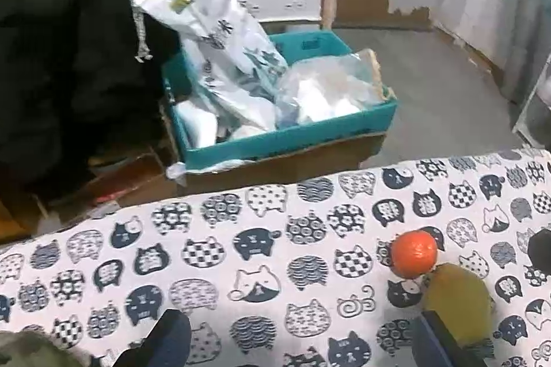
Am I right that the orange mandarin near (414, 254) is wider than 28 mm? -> Yes.
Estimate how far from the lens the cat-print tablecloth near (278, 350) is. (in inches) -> 11.5 in.
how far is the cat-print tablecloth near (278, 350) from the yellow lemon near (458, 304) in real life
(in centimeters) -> 16.6 cm.
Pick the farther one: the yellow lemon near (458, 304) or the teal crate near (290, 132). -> The teal crate.
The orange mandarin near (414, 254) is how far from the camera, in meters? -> 0.327 m.
